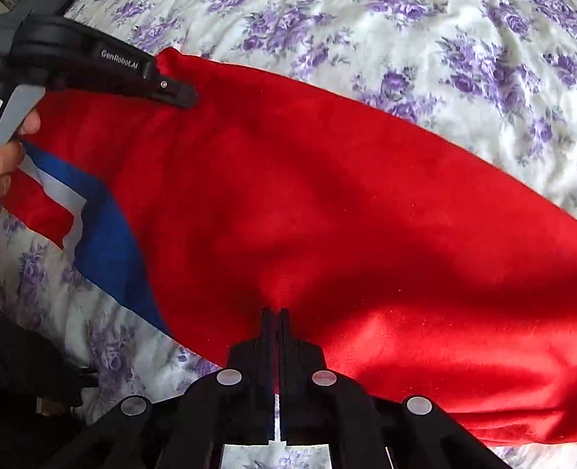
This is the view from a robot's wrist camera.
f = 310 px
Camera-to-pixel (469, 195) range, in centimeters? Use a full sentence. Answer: Pixel (469, 195) sits 13.7 cm from the camera.
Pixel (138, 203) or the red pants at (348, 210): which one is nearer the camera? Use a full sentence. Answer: In the depth comparison of pixel (138, 203) and the red pants at (348, 210), the closer one is the red pants at (348, 210).
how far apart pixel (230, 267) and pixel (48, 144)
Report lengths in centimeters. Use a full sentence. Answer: The Euclidean distance from pixel (230, 267) to pixel (48, 144) measures 25.0 cm.
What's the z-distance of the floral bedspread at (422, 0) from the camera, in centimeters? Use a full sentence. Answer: From where the picture was taken, the floral bedspread at (422, 0) is about 16.9 cm away.
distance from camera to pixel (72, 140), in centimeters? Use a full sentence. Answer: The camera sees pixel (72, 140) at a depth of 22.2 cm.
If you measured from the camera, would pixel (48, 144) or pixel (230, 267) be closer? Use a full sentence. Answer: Of pixel (48, 144) and pixel (230, 267), the shallower in depth is pixel (230, 267).
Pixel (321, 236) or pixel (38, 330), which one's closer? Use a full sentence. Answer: Weighing pixel (38, 330) against pixel (321, 236) for camera distance, the nearer is pixel (321, 236).
